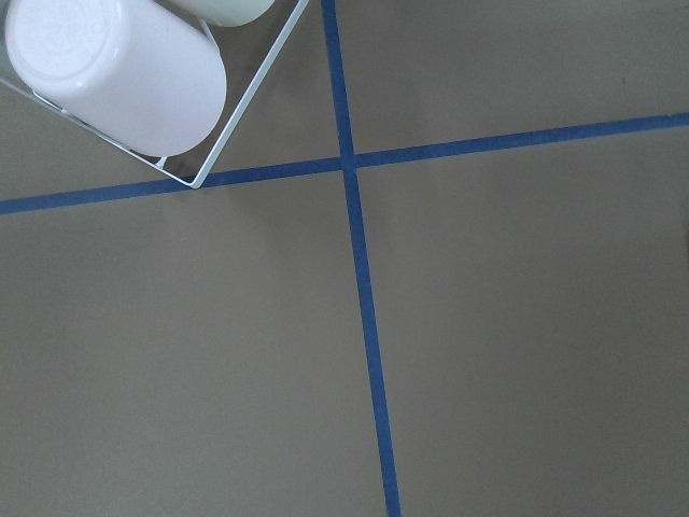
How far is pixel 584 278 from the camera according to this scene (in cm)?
36.0

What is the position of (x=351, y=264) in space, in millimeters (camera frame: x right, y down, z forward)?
(5, 2, 362)

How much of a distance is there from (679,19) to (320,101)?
0.27 metres

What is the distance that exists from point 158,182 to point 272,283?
111 mm

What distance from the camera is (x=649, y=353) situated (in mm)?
359

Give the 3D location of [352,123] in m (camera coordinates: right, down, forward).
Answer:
(0.005, -0.100, 0.363)

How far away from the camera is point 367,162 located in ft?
1.19

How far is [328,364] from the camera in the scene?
0.36 m

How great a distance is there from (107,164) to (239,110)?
10.4 centimetres

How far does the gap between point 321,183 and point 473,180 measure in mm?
110

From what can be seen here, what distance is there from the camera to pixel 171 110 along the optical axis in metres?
0.24

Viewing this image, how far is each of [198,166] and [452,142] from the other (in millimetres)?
184

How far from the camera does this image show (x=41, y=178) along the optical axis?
0.36 meters

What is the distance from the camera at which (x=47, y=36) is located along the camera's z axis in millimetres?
201

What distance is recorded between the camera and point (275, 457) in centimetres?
36.2

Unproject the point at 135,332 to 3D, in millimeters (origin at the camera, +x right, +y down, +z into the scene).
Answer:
(-152, 51, 363)

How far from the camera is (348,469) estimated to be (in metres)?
0.36

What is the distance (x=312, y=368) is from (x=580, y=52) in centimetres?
30.0
